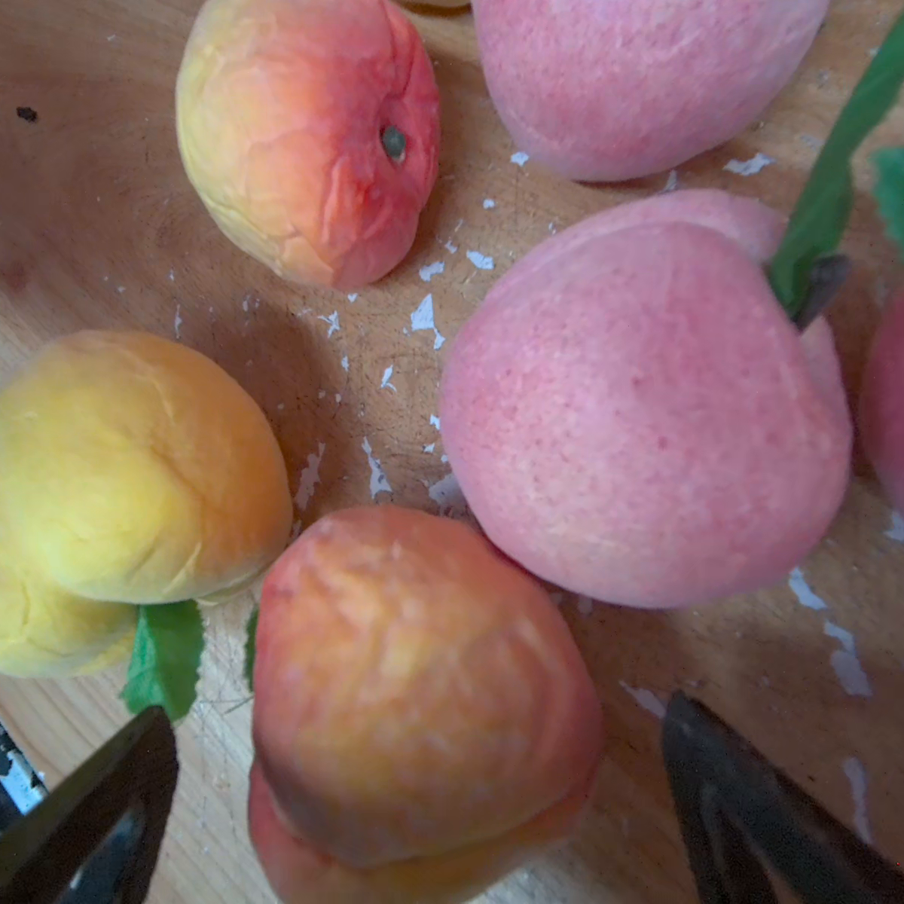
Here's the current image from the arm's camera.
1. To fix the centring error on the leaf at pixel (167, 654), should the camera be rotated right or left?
left
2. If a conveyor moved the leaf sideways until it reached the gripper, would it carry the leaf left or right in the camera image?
right
